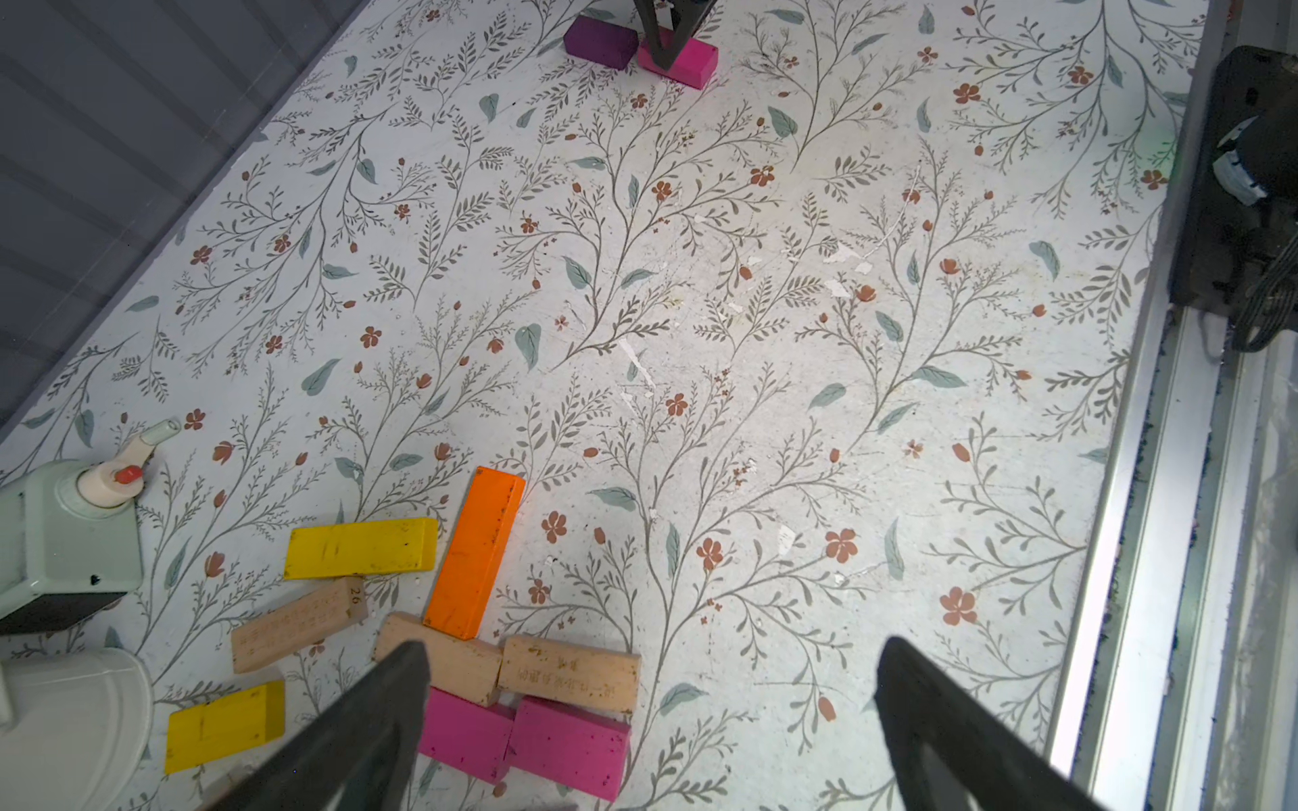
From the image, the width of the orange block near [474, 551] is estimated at 33 mm.
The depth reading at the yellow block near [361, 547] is 275 mm.
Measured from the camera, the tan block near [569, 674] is 242 mm away.
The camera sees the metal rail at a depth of 245 mm.
